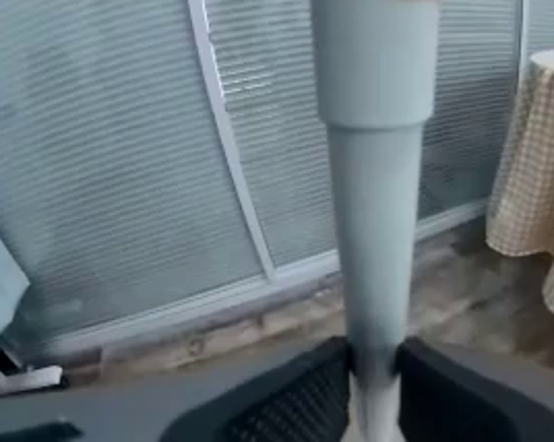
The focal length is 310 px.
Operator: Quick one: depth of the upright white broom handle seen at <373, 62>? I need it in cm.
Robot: I'd estimate 5.3 centimeters.
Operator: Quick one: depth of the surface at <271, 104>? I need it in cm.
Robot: I'd estimate 84.5 centimeters.
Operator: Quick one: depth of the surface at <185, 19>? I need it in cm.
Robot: I'd estimate 70.4 centimeters.
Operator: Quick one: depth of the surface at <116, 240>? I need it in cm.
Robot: I'd estimate 100.0 centimeters.
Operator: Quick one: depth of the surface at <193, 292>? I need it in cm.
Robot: I'd estimate 116.0 centimeters.
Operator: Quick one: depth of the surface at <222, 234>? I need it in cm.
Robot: I'd estimate 105.4 centimeters.
